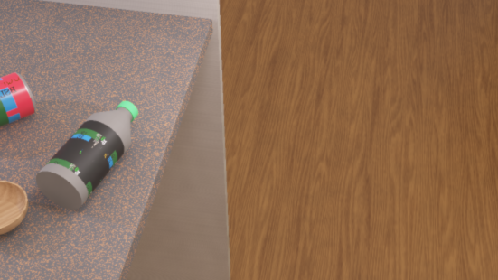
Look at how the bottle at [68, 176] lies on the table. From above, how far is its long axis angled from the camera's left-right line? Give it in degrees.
66
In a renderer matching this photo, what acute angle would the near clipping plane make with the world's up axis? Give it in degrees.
44
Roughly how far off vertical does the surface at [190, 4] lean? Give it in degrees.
0
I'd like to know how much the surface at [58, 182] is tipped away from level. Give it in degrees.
90
